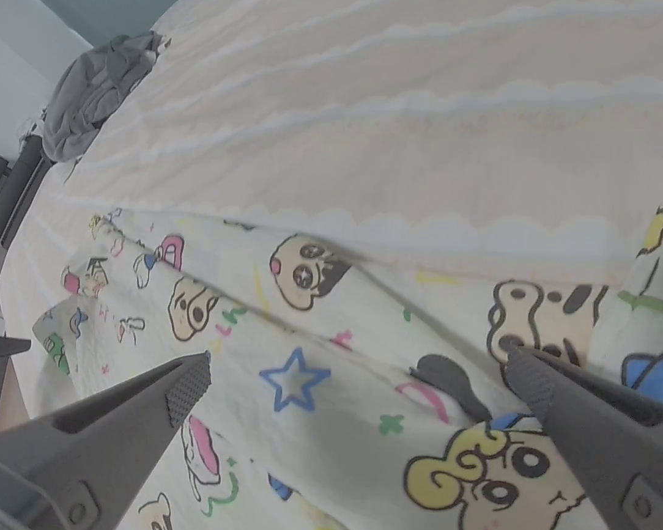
1. Is the camera more than 30 cm away from the surface at (413, 219)?
No
2. Distance from the surface at (114, 373) to the surface at (68, 228)?
Going straight from the surface at (68, 228) to the surface at (114, 373) covers 39 cm.
3. Estimate the camera's range to the surface at (260, 173).
The estimated depth of the surface at (260, 173) from the camera is 20 cm.
4. whats closer to the camera the surface at (106, 326) or the surface at (68, 228)
Of the surface at (68, 228) and the surface at (106, 326), the one nearer the lens is the surface at (106, 326).
5. 120 cm: is the surface at (210, 10) farther than that from the camera?
No
6. What distance separates the surface at (413, 219) from the surface at (601, 222)?
The surface at (413, 219) and the surface at (601, 222) sit about 8 cm from each other.
